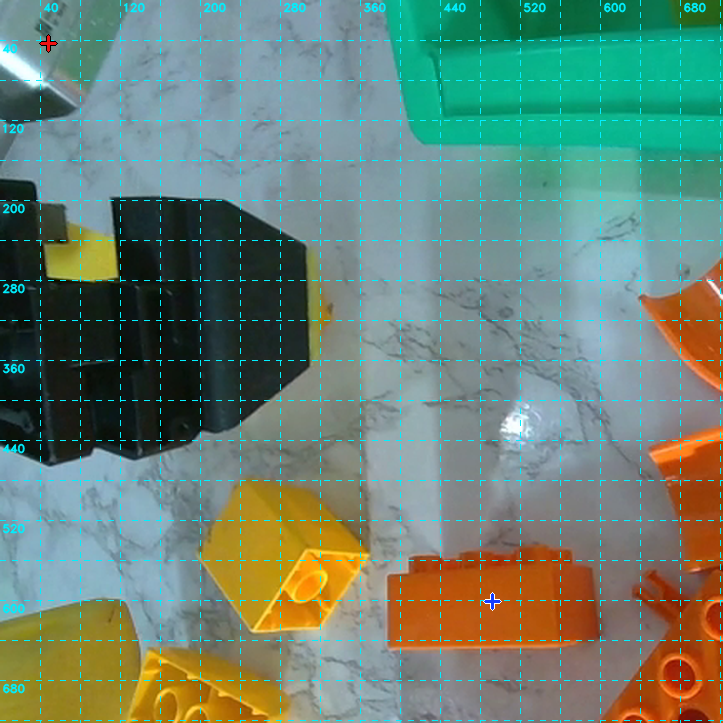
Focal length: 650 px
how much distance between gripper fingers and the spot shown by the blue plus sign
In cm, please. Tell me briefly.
About 6.8 cm straight-line.

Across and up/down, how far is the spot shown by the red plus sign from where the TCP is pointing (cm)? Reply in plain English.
10.0 cm to the left and 8.2 cm up in the gripper frame.

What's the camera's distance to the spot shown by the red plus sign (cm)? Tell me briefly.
Its depth is about 15.7 cm.

